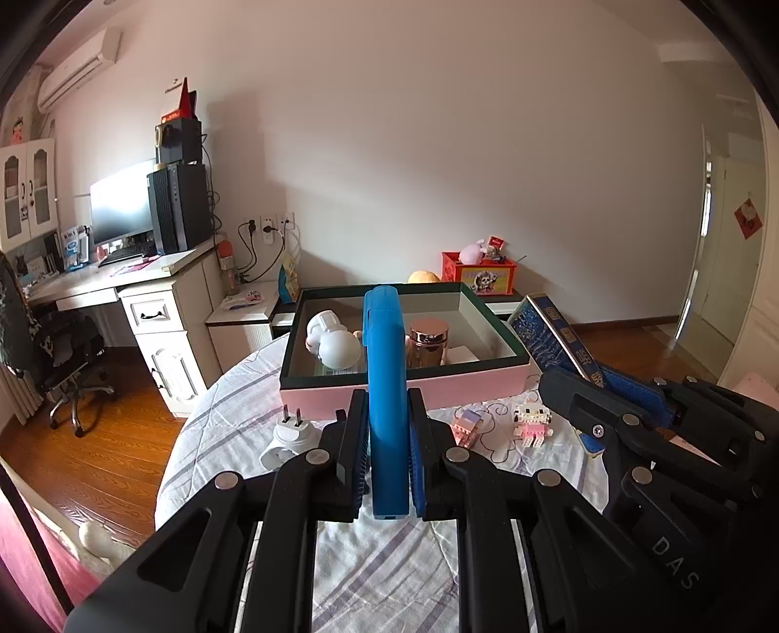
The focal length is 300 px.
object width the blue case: 1.3 cm
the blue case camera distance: 10.0 cm
